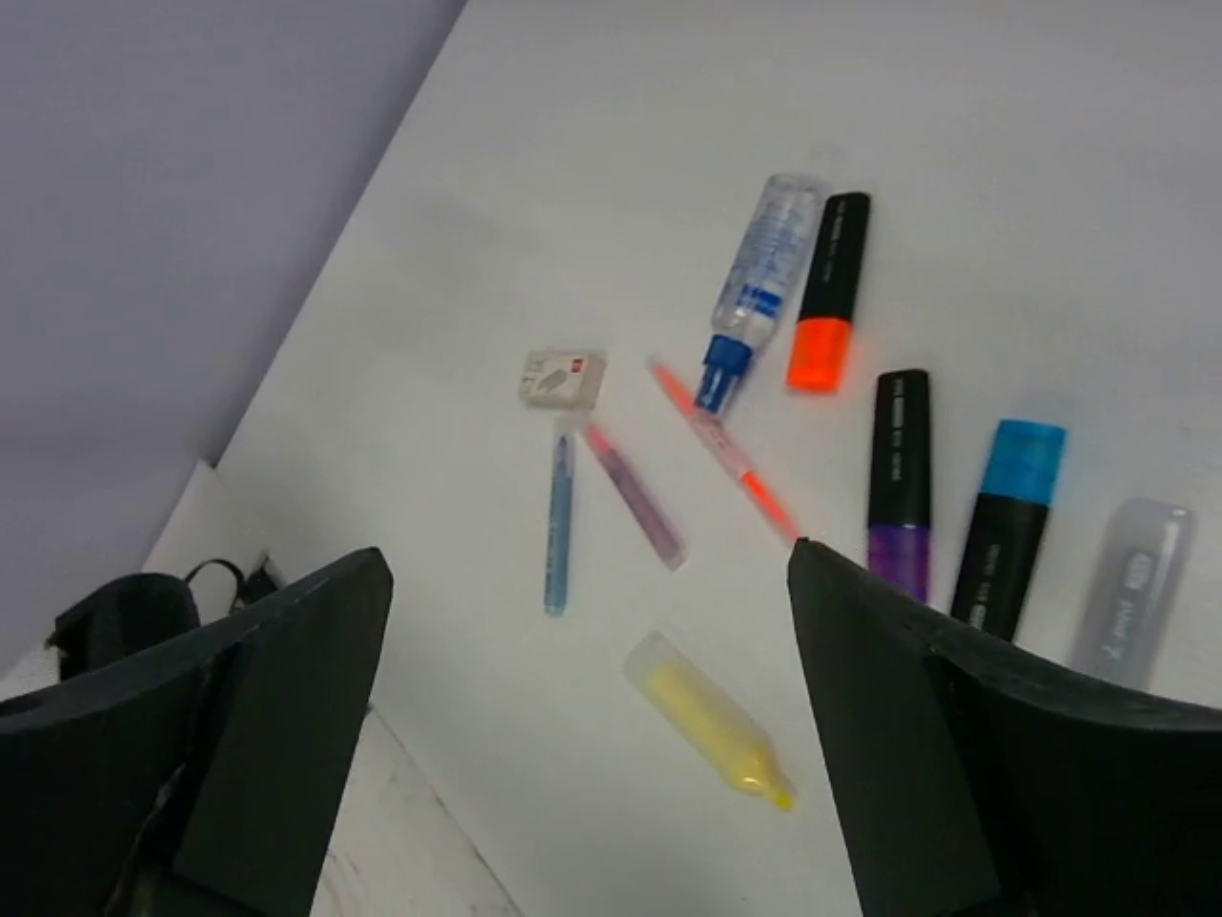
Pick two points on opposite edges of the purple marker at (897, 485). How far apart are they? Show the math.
Real size ≈ 2.5 cm
Edge pixels: (869, 485), (930, 485)
Size in the image = 930 − 869 = 61 px
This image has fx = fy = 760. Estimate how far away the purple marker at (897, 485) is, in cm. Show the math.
Distance = focal length × real size ÷ size in the image = 760 × 2.5 ÷ 61 = 31.1 cm
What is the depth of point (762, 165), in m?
0.431
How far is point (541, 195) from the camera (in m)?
0.546
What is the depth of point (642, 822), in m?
0.358
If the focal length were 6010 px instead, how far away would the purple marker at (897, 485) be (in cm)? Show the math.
Distance = focal length × real size ÷ size in the image = 6010 × 2.5 ÷ 61 = 246.3 cm
